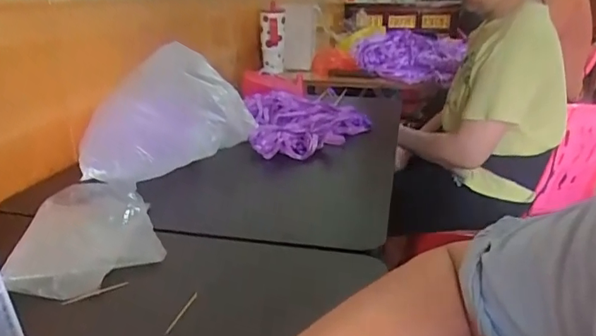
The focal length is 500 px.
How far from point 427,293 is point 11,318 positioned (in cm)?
28.0

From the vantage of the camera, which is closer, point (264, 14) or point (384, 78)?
point (264, 14)

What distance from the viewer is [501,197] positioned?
119.8 centimetres

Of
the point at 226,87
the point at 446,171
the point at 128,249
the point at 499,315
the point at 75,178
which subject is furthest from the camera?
the point at 446,171

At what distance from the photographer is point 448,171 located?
3.869 feet

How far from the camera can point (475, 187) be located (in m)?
1.188

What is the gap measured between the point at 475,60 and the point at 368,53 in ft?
1.470

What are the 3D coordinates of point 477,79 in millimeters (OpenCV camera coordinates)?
(421, -208, 1170)

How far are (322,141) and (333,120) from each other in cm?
10.6

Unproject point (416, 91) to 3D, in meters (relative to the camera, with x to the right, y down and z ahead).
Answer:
(0.376, -0.242, 1.587)

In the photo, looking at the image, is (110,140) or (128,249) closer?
(128,249)

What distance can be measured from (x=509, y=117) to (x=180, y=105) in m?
0.763

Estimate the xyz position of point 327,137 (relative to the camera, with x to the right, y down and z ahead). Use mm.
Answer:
(50, -53, 857)

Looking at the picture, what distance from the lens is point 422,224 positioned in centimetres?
123.1

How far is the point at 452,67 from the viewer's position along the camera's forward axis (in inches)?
67.76

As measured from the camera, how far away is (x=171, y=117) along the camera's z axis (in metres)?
0.721

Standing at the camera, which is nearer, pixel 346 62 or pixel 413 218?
pixel 413 218

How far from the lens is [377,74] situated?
1.556 metres

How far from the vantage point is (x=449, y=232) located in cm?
123.4

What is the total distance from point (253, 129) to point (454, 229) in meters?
0.648

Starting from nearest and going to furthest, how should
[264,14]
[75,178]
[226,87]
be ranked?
[75,178] → [226,87] → [264,14]

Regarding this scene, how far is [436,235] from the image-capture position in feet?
4.046

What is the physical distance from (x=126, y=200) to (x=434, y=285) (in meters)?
0.413
